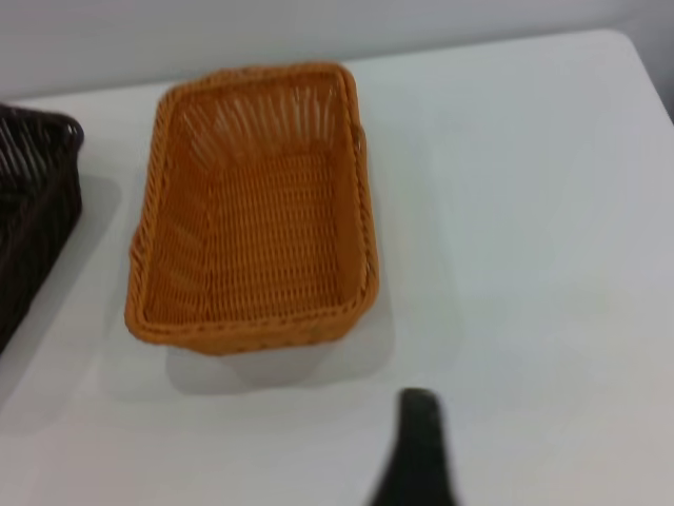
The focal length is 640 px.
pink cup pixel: Not in view
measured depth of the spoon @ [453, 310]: No spoon in this image
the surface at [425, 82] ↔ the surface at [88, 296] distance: 421 millimetres
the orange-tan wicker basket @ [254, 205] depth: 637 millimetres
